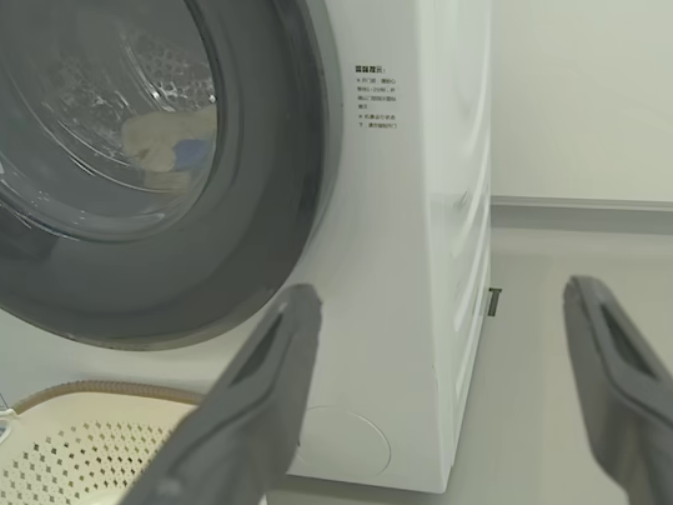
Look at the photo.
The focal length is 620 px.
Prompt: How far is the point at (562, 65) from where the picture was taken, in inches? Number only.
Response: 39.2

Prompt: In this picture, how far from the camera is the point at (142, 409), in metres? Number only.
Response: 0.689

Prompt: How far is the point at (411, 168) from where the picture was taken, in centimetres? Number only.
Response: 45.6

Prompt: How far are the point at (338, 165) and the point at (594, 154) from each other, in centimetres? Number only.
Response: 75.1

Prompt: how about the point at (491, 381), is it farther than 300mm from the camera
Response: yes

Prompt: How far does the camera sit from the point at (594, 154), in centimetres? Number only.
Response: 105.6

